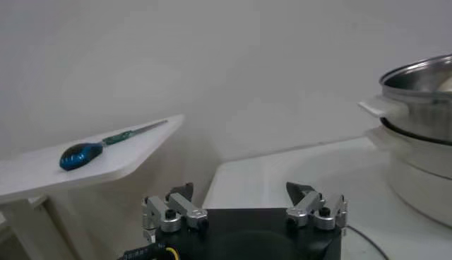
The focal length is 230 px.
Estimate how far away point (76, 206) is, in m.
0.984
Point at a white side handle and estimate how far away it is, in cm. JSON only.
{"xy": [380, 107], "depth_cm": 36.9}
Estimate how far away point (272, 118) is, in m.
0.723
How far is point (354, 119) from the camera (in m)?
0.696
